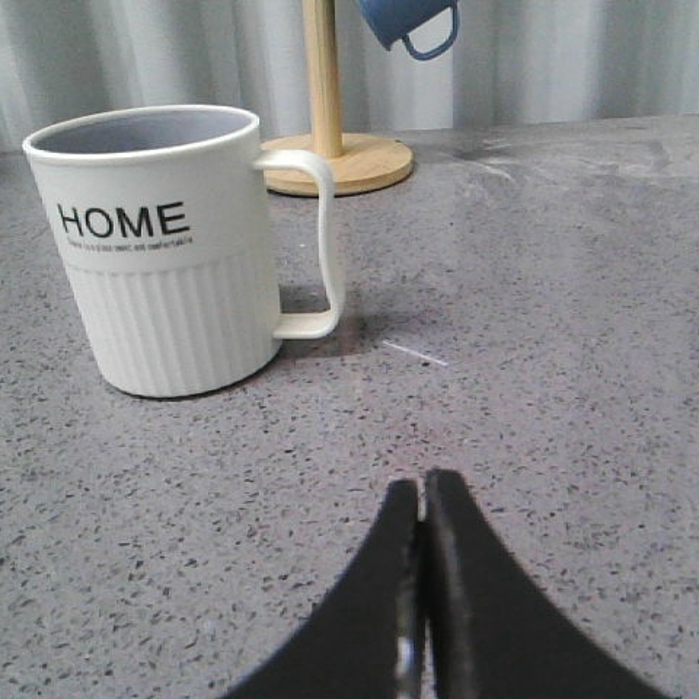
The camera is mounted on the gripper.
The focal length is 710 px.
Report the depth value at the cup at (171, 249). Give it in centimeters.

24.4

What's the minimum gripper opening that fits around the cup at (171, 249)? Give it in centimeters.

10.0

